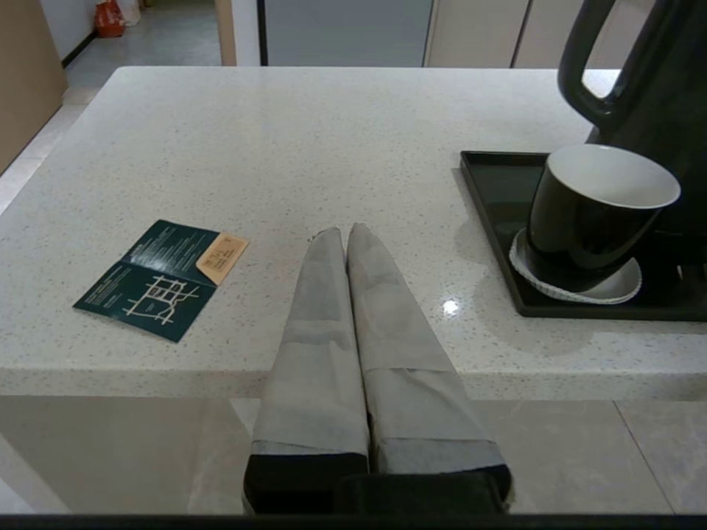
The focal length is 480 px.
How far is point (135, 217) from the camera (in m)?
0.475
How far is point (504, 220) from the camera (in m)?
0.474
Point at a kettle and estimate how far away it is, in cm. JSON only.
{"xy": [684, 111], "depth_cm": 37.9}
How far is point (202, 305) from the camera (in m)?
0.391
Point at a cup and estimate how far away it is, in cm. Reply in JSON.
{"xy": [585, 218], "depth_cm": 33.9}
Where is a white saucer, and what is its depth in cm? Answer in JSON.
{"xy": [618, 288], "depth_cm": 38.3}
